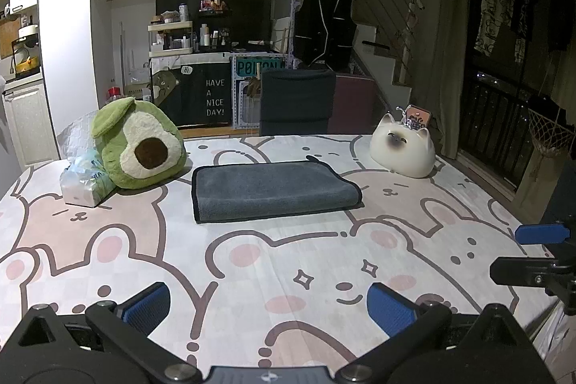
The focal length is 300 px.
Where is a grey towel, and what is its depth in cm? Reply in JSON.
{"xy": [237, 191], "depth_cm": 55.1}
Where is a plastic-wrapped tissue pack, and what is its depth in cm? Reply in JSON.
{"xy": [85, 182], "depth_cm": 48.3}
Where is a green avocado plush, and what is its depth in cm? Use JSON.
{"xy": [141, 148], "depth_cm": 53.2}
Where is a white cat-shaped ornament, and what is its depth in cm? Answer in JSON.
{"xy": [403, 150], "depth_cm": 64.1}
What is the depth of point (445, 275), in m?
0.40
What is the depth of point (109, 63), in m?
1.99
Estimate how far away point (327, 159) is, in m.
0.71
